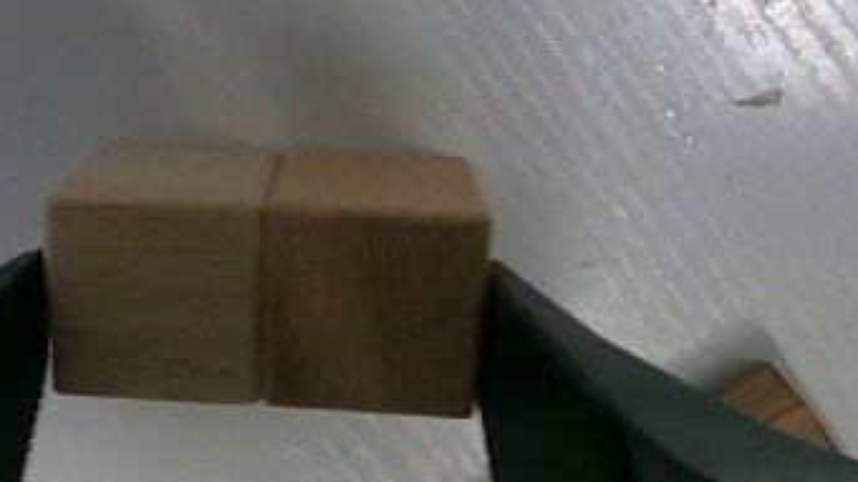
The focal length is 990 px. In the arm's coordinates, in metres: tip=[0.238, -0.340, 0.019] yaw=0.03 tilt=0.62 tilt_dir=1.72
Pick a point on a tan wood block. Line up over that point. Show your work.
Tan wood block: at (157, 220)
Where the gripper would land: (257, 280)
Error right in the picture ≈ -0.011 m
Error up in the picture ≈ 0.014 m
Picture right, in the arm's axes = (cos(yaw), sin(yaw)) = (cos(0.03), sin(0.03)) = (1.000, 0.030)
Picture up, in the arm's axes = (-sin(yaw), cos(yaw)) = (-0.030, 1.000)
Move = error right × picture right + error up × picture up = -0.011 × (1.000, 0.030) + 0.014 × (-0.030, 1.000) = (-0.011, 0.014) m
Target = tip + move = (0.238, -0.340) + (-0.011, 0.014) = (0.227, -0.326) m
Distance to move = √((-0.011)² + 0.014²) = 0.018 m
Already lined up (within 0.02 m)? 0.018 < 0.02, so yes
